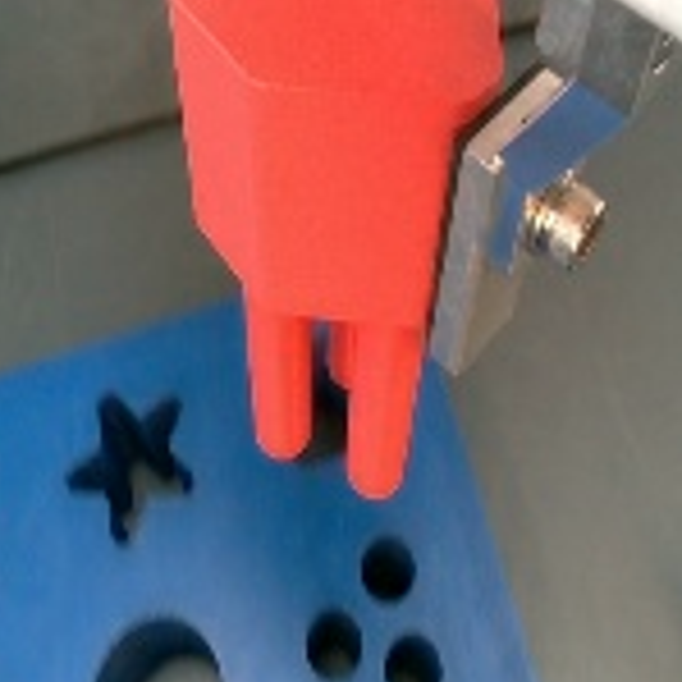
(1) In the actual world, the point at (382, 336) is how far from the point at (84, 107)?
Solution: 267 millimetres
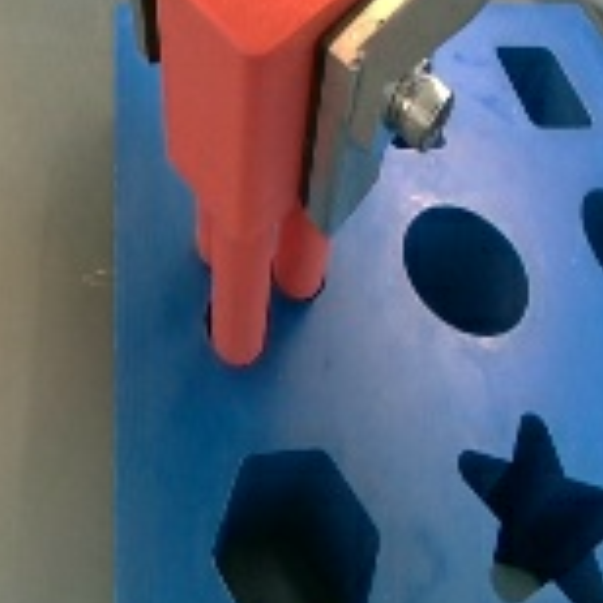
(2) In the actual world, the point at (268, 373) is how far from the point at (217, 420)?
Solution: 20 millimetres
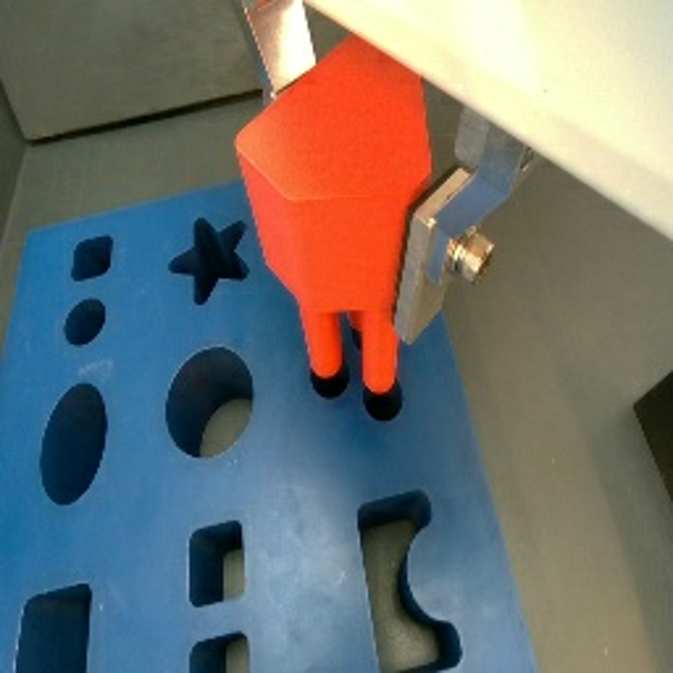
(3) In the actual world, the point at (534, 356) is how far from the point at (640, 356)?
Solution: 62 millimetres
